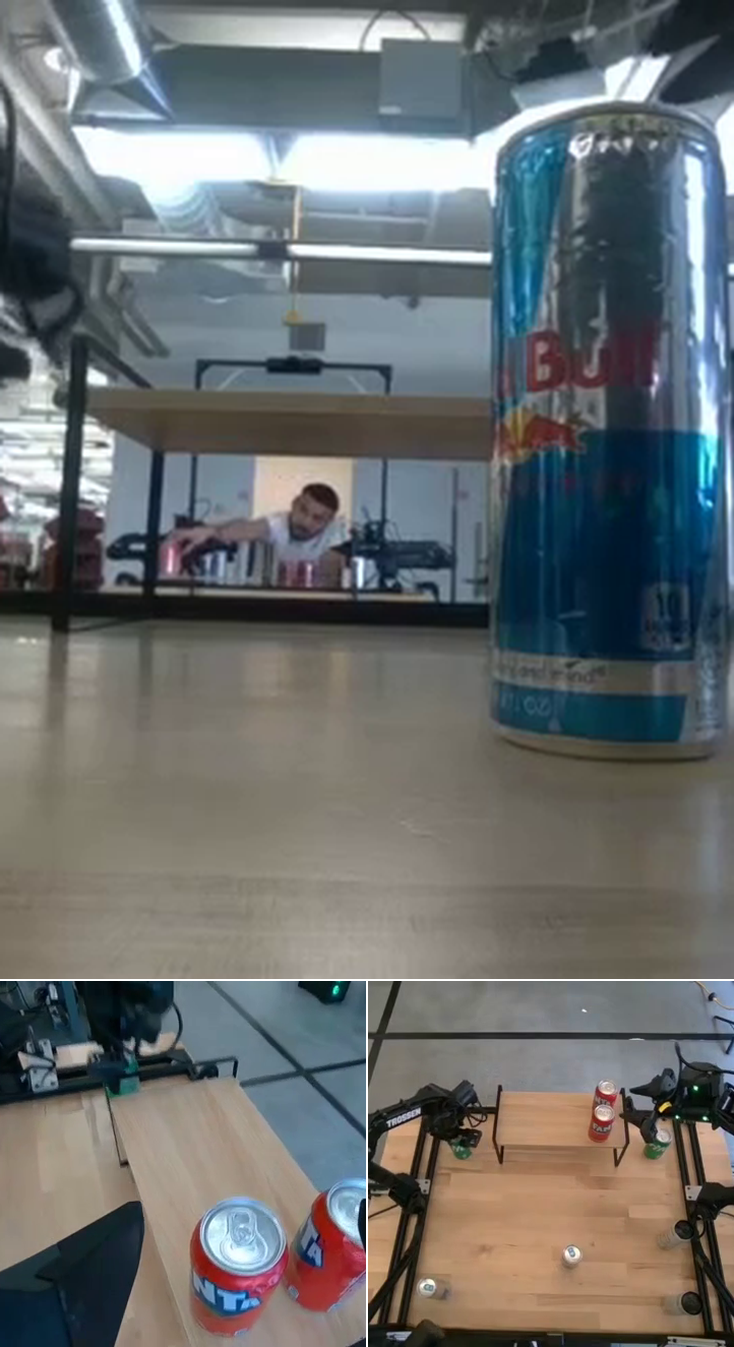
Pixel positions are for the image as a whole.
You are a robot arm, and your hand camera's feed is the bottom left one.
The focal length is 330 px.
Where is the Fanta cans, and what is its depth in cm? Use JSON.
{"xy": [237, 1255], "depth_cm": 19.9}
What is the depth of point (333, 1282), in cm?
24.6
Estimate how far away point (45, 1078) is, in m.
0.671
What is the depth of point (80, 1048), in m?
0.791
